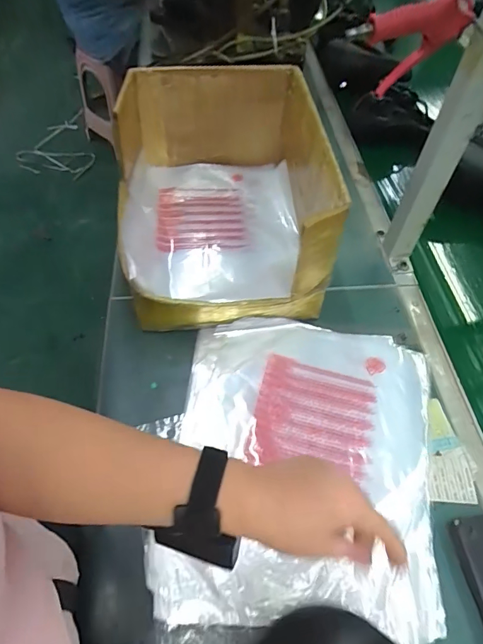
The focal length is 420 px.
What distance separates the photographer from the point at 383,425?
1.928 ft

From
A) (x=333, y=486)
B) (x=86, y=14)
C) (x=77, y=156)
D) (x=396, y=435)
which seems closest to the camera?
(x=333, y=486)

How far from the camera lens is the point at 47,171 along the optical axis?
5.993 ft

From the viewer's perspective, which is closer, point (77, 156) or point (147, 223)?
point (147, 223)

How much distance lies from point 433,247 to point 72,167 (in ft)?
5.288

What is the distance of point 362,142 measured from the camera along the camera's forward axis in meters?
1.020

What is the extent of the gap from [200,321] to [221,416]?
0.147m

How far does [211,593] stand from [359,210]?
0.717 m

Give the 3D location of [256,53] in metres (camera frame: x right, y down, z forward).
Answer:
(0.039, -0.711, 1.111)

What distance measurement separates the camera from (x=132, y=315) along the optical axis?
70.7 centimetres

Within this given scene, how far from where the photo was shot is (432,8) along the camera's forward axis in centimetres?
47.9

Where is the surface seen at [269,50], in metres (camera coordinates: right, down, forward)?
(0.074, -0.714, 1.103)

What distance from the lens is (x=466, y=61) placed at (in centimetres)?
52.0

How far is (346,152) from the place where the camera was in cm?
96.4

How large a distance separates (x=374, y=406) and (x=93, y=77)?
5.639 ft

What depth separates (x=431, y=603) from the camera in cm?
45.8

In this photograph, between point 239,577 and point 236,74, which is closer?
point 239,577

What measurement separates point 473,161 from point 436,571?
72.4 centimetres

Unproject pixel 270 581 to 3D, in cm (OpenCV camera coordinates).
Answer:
(3.2, 28.3, 45.7)

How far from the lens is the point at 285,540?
1.036 ft

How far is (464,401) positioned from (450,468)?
0.113m

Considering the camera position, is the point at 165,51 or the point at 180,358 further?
the point at 165,51

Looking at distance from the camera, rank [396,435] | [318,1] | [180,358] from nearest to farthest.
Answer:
[396,435]
[180,358]
[318,1]
